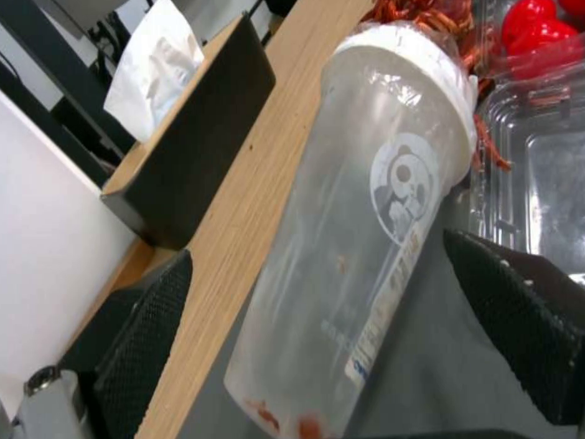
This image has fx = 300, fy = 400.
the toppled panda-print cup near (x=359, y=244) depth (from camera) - 12.9 cm
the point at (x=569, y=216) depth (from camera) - 14.5 cm
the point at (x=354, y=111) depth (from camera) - 15.0 cm
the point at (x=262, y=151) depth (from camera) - 36.2 cm
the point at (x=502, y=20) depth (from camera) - 21.6 cm
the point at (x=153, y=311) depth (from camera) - 8.9 cm
